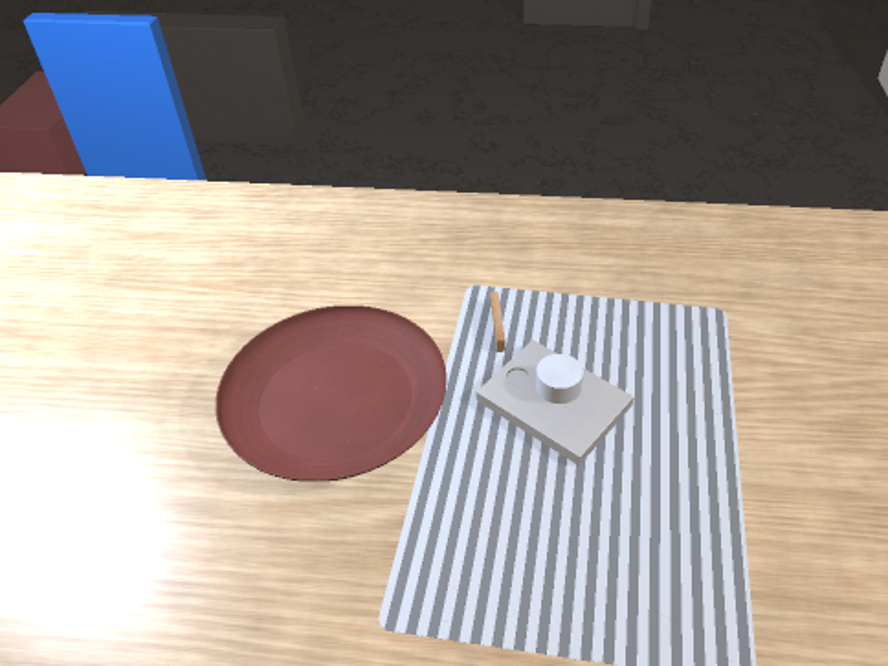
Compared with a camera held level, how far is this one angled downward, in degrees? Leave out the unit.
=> 45
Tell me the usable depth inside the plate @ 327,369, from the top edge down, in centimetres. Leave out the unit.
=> 2.3
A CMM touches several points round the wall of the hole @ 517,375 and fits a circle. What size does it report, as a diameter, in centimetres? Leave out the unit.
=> 2.3
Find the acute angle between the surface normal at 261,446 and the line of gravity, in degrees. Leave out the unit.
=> 20
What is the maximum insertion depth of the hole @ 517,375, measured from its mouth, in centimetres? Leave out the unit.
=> 0.4
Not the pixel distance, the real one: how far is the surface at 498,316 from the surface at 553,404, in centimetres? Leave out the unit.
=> 13.7
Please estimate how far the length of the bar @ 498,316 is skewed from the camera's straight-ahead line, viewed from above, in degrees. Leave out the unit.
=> 0
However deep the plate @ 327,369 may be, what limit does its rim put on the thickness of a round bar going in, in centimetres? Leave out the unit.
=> 23.1
